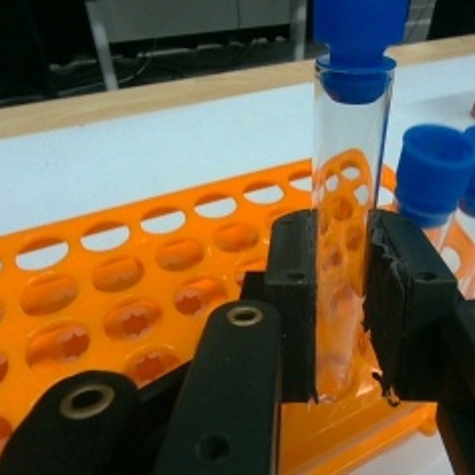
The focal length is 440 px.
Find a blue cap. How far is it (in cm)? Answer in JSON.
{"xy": [439, 153], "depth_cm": 9.2}
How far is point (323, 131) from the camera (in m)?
0.072
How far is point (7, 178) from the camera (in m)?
0.273
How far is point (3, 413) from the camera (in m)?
0.116
